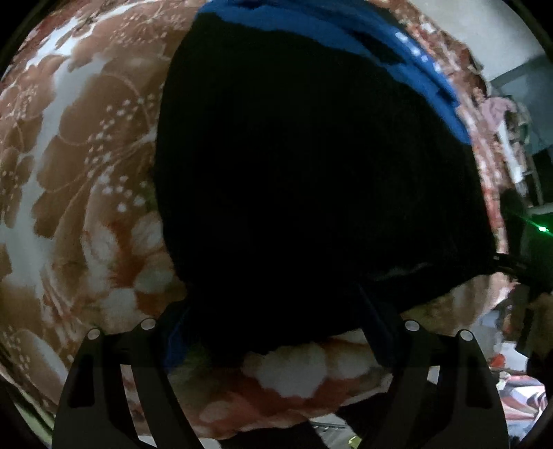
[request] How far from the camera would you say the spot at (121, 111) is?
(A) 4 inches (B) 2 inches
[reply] A
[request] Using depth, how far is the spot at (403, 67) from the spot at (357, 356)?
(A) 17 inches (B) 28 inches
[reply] A
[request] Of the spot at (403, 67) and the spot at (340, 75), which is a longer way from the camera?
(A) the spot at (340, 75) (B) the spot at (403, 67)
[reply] B
